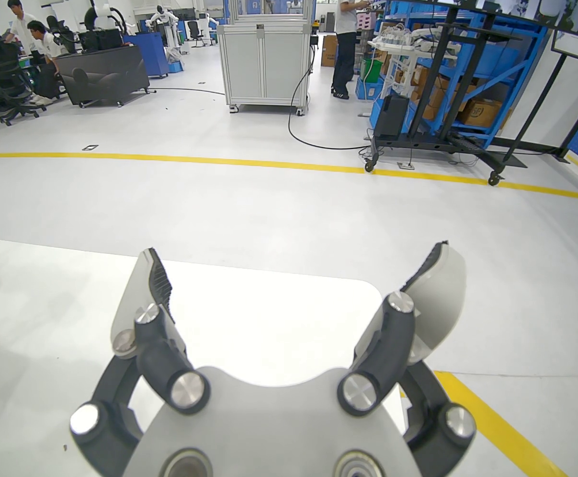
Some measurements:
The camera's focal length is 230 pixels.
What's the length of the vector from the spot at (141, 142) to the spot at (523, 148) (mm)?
About 3786 millimetres.
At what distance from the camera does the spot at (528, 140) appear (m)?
About 2.092 metres.
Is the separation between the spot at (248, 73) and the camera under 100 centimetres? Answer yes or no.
No.
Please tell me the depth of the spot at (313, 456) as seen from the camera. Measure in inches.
About 1.9 inches.
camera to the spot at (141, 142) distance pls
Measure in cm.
About 203.3 centimetres.
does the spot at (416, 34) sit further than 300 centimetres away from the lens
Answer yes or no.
No.
